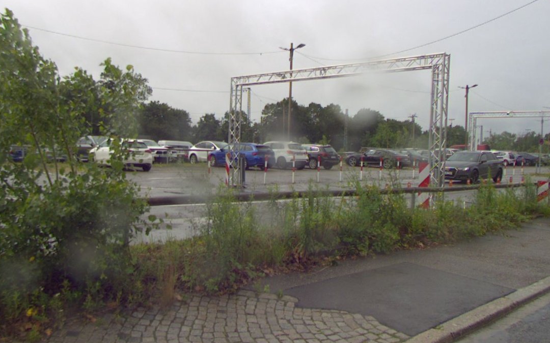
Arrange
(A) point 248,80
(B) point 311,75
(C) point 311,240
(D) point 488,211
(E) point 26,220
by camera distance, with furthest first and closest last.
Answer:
(A) point 248,80
(B) point 311,75
(D) point 488,211
(C) point 311,240
(E) point 26,220

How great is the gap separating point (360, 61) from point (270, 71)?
10.6ft

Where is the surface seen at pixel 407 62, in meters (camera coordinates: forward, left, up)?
(12.53, -3.11, 2.50)

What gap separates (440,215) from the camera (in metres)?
9.04

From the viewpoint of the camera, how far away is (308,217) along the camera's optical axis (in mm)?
6237

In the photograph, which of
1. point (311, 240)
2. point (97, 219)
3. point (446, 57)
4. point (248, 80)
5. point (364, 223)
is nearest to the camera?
point (97, 219)

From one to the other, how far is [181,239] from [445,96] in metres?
7.71

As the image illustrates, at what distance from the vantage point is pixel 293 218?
25.8ft

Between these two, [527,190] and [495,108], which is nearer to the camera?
[527,190]

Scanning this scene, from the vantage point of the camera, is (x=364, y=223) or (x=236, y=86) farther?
(x=236, y=86)

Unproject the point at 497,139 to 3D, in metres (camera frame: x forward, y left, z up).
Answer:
(63.68, -26.00, 3.59)

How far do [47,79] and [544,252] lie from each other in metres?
7.50

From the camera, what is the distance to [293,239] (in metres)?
6.86

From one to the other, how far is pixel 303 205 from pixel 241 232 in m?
1.61

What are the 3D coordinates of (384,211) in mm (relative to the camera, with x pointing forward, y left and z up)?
(8629, -1766, -632)

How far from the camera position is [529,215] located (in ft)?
37.2

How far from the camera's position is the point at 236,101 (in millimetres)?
16227

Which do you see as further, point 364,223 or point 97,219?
point 364,223

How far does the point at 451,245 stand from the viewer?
8585 mm

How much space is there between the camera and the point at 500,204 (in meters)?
11.6

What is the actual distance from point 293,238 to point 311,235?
508mm

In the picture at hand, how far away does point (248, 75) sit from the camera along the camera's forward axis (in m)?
16.2

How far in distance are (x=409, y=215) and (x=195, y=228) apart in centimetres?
448
